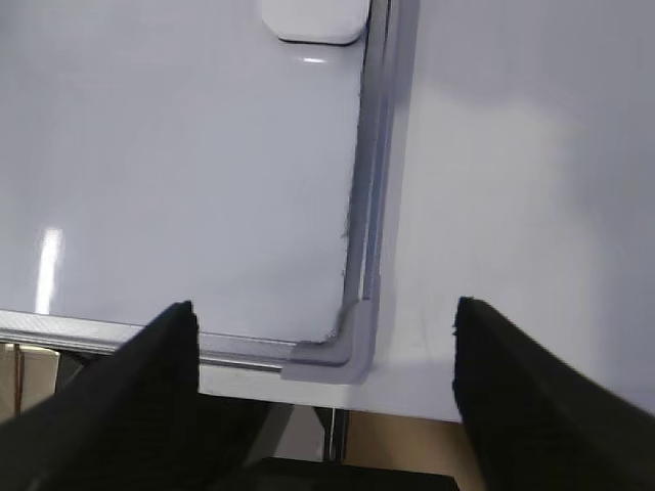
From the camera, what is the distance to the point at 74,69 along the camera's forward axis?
319 mm

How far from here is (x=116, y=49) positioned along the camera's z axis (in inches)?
12.51

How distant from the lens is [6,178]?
0.32 meters

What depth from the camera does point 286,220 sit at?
304 millimetres

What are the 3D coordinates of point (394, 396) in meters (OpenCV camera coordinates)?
(0.038, 0.099, 0.295)

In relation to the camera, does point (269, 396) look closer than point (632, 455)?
No

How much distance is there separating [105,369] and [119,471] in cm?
1.7

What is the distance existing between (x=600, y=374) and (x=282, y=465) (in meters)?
0.19

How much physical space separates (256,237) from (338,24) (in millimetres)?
132

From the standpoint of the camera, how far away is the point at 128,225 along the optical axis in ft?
1.02

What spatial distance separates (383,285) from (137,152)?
172 millimetres

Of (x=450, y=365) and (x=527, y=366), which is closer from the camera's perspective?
(x=527, y=366)

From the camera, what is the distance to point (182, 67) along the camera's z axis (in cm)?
31.4

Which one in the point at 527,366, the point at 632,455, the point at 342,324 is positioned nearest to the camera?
the point at 632,455

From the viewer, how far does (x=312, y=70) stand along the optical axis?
1.014 feet

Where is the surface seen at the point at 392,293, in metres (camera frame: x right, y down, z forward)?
(0.037, 0.040, 0.300)

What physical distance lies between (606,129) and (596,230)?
0.06 m

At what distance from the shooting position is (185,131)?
0.31 metres

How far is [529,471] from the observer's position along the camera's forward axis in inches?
3.26

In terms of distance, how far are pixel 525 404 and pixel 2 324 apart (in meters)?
0.32

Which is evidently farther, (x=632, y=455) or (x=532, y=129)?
(x=532, y=129)

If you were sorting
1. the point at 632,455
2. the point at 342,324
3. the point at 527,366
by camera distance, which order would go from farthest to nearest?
the point at 342,324
the point at 527,366
the point at 632,455

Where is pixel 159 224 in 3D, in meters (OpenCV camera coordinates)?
(-0.105, -0.001, 0.309)
